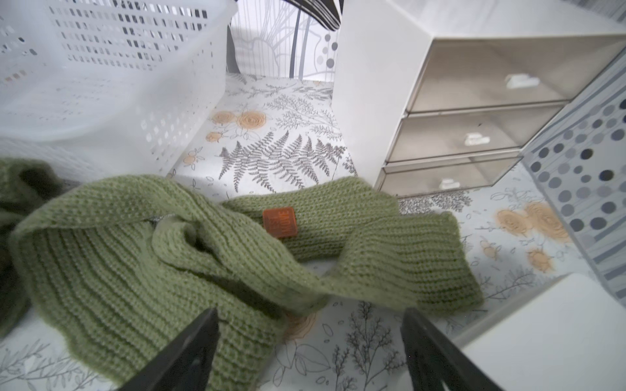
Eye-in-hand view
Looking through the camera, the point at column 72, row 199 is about 6.8 in away.
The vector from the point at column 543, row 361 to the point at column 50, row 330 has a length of 12.5 in.
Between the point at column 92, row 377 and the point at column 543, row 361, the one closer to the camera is the point at column 543, row 361.
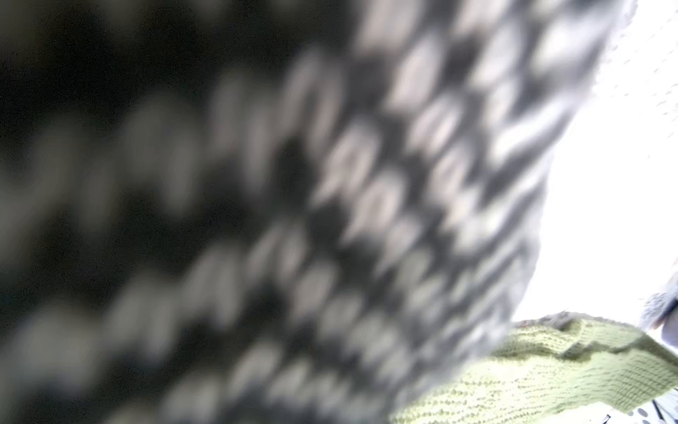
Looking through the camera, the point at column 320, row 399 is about 2.4 in away.
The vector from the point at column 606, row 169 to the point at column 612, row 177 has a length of 0.5 in.
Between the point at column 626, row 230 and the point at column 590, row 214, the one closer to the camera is the point at column 590, row 214.
